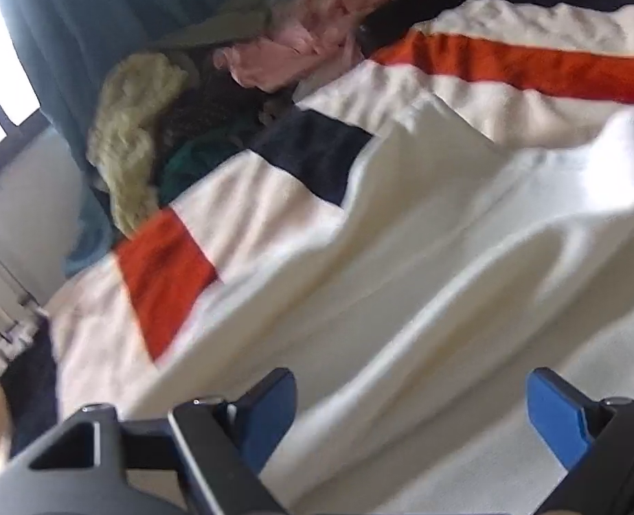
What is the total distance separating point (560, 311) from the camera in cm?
21.2

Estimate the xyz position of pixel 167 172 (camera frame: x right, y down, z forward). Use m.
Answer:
(-0.390, -0.214, 1.274)

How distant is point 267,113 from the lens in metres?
1.318

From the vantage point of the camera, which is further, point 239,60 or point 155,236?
point 239,60

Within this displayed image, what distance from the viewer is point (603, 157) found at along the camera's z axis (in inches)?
9.39

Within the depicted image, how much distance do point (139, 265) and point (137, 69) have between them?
1095mm

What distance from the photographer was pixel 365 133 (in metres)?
0.529

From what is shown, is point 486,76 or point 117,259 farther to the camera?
point 117,259

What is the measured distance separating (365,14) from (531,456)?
1.310m

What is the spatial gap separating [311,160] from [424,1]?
818mm

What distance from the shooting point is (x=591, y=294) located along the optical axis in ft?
0.696

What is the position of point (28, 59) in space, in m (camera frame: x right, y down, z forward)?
(-0.965, -0.621, 1.385)

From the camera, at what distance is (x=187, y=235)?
56.5cm

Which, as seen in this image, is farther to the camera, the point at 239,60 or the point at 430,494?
the point at 239,60

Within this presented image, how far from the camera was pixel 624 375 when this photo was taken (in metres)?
0.179

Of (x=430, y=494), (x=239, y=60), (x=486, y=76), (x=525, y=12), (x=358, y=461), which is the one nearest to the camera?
(x=430, y=494)

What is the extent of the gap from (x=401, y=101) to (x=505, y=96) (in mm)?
130

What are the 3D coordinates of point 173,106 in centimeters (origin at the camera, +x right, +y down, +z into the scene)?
(-40.9, -41.1, 134.4)

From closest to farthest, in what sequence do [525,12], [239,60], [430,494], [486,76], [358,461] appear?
[430,494] → [358,461] → [486,76] → [525,12] → [239,60]

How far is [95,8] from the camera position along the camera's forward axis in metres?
1.448

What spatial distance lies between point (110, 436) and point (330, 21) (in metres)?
1.400

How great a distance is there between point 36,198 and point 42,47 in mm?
499

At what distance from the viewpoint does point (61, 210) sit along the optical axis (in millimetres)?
1619
